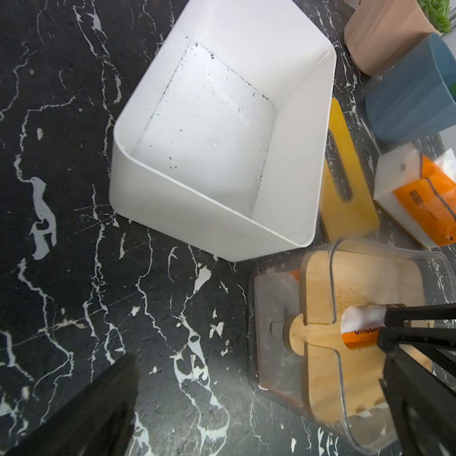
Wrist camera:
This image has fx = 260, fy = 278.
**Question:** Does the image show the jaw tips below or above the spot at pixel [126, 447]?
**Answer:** above

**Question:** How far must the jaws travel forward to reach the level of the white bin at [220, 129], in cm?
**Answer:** 21.5

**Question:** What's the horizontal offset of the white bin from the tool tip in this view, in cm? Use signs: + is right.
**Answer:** -4.6

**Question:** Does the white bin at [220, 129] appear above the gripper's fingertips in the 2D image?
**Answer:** yes

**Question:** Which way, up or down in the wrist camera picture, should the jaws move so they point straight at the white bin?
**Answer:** up

